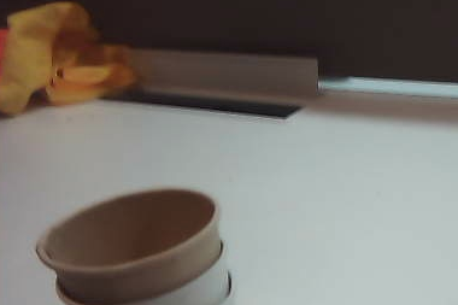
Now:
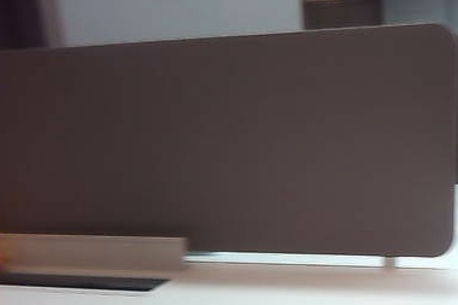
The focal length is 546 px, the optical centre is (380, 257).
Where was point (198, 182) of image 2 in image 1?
out of view
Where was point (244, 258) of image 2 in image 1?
[379, 87]
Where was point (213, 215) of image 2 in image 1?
[350, 33]
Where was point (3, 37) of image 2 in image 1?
out of view
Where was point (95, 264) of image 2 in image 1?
[228, 86]
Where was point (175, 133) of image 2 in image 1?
out of view
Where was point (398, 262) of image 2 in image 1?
out of view
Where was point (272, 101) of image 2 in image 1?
out of view
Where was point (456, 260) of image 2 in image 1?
out of view
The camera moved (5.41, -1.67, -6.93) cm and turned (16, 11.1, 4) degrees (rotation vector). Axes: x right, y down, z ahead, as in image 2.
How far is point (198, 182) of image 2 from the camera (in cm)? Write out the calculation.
Same point in image 1: out of view, so can't triangulate
Depth ≈ 84.9 cm
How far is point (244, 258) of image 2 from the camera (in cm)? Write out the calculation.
Same point in image 1: (379, 87)
Lens distortion: small
Without the rotation = (379, 87) rotated by (-16, -11.1, -4) degrees = (267, 247)
Shift in x = 267 − 244 = 23 px
Pixels from centre = 267 − 380 = -113 px
Depth = (focal length × move right − pixels from centre × move ahead) ÷ shift = (546 × 5.41 − (-113) × (-6.93)) ÷ 23 = (2953.86 − 783.09) ÷ 23 = 2170.77 ÷ 23 = 94.4 cm
